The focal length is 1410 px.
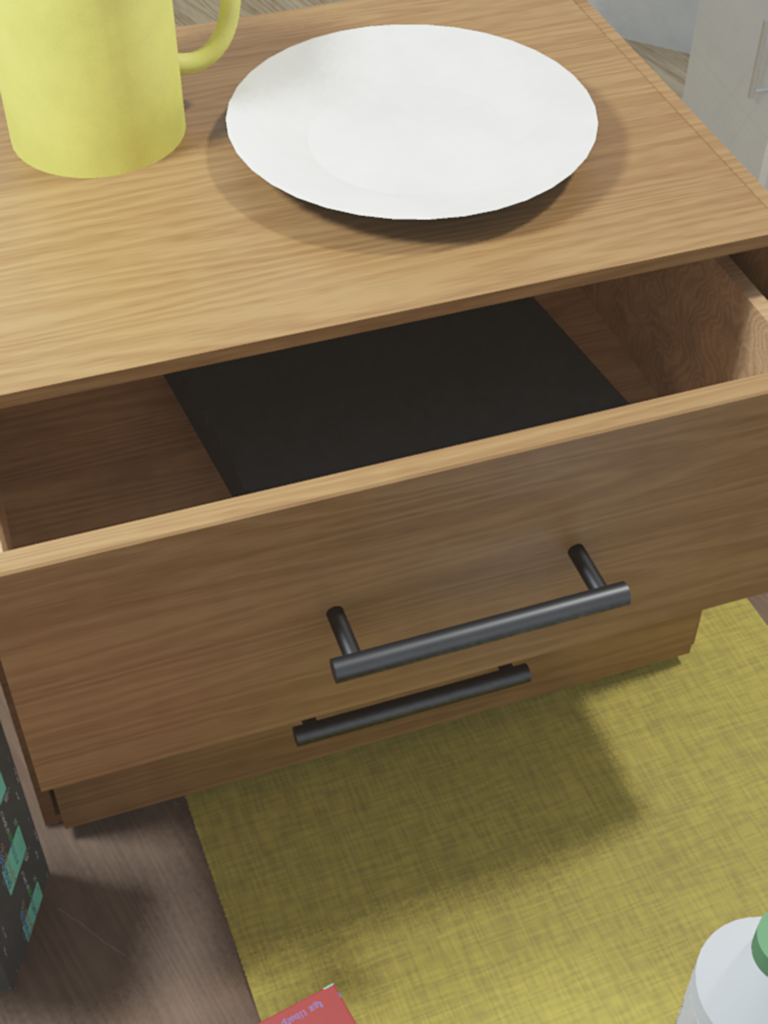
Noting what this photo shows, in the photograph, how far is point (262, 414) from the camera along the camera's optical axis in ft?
2.46

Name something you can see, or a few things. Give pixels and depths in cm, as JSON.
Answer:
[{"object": "plate", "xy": [412, 121], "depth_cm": 71.9}]

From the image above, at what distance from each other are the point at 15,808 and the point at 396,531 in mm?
269

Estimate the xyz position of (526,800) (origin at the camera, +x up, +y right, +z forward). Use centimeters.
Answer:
(-16.5, 8.2, 80.6)

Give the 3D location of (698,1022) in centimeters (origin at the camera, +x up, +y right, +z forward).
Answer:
(-22.7, 14.0, 62.5)

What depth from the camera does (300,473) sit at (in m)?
0.72

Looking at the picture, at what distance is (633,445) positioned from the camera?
589 mm

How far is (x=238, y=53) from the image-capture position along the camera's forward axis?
0.78 m

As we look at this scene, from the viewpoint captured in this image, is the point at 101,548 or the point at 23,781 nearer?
the point at 101,548

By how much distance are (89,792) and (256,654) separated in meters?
0.21

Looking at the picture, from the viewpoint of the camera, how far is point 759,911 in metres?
0.76

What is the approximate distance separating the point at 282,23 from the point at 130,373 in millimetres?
306

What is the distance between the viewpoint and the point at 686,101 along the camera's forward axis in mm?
2568

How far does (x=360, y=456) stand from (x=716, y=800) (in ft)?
0.96

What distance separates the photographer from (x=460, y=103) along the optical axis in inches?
28.79

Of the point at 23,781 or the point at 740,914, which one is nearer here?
the point at 740,914

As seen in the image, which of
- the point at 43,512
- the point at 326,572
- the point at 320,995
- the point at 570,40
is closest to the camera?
the point at 326,572

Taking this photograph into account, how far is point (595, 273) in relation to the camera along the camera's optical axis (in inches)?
25.17
